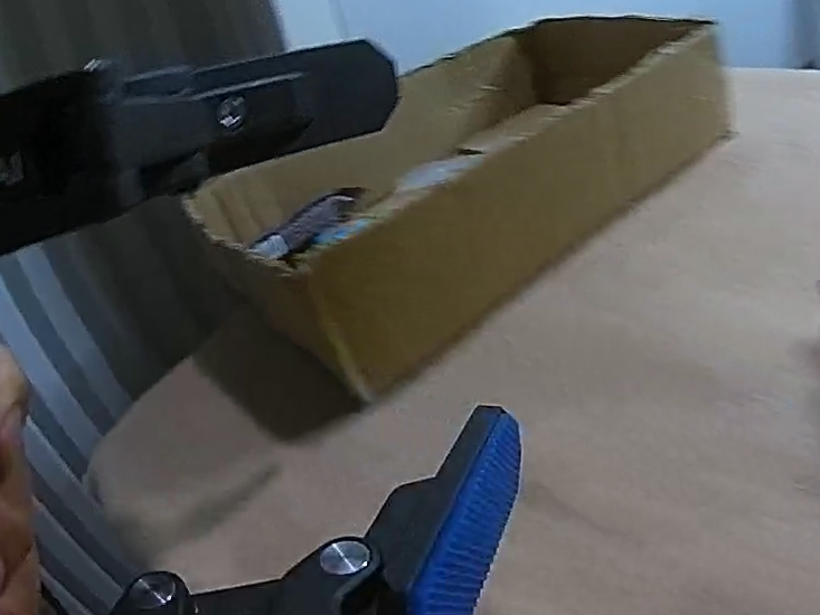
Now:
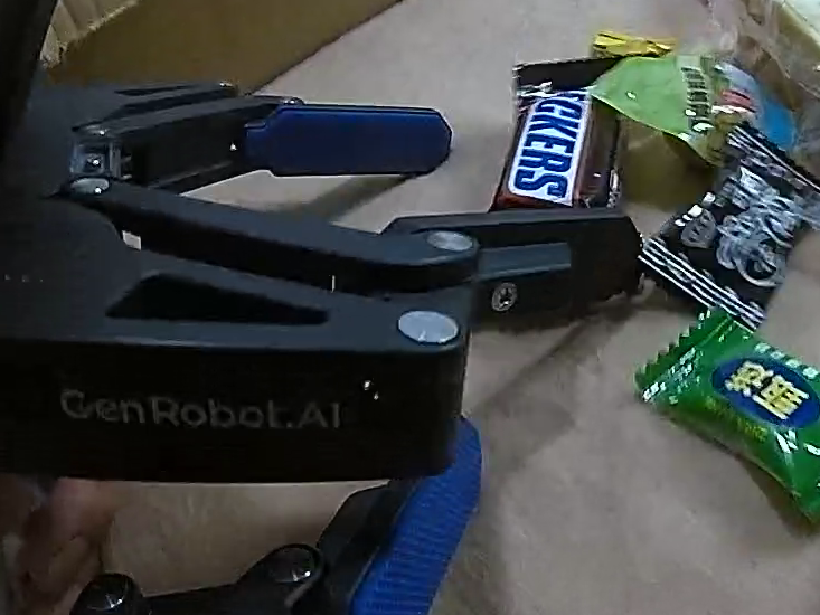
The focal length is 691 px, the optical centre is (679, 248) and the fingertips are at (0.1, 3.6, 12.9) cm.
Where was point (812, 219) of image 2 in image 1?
out of view
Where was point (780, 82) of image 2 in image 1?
out of view
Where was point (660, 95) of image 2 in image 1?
out of view
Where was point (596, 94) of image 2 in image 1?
out of view
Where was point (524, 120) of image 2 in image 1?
out of view
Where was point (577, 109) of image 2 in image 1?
out of view
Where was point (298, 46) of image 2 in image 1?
[537, 268]
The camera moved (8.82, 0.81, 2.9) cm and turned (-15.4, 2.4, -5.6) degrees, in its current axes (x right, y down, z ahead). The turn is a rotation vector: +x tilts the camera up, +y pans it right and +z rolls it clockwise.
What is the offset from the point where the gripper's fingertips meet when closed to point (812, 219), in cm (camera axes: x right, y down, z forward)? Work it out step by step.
In image 1: out of view, so can't triangulate
Depth ≈ 15.6 cm
Right of the camera = (x − centre x) × depth / focal length = (812 − 679) × 15.6 / 691 = 3.0 cm
Down from the camera = (y − centre y) × depth / focal length = (219 − 248) × 15.6 / 691 = -0.7 cm
Offset = (right, down, depth) − fingertips = (3.0, -0.7, 15.6) − (0.1, 3.6, 12.9) = (2.9, -4.3, 2.7) cm
Between the fingers? no
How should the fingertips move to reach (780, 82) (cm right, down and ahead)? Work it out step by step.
In image 1: out of view, so can't triangulate
Depth ≈ 18.3 cm
Right of the camera = (x − centre x) × depth / focal length = (780 − 679) × 18.3 / 691 = 2.7 cm
Down from the camera = (y − centre y) × depth / focal length = (82 − 248) × 18.3 / 691 = -4.4 cm
Offset = (right, down, depth) − fingertips = (2.7, -4.4, 18.3) − (0.1, 3.6, 12.9) = (2.6, -8.0, 5.4) cm
Between the fingers? no
